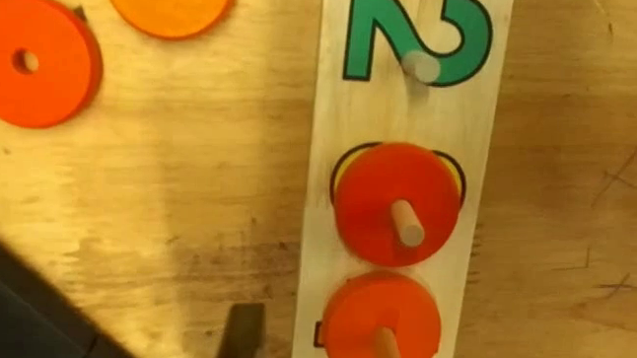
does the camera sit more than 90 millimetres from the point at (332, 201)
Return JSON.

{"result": true}

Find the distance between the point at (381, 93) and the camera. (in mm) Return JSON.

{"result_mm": 210}

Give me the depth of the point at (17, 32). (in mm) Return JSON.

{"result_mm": 202}

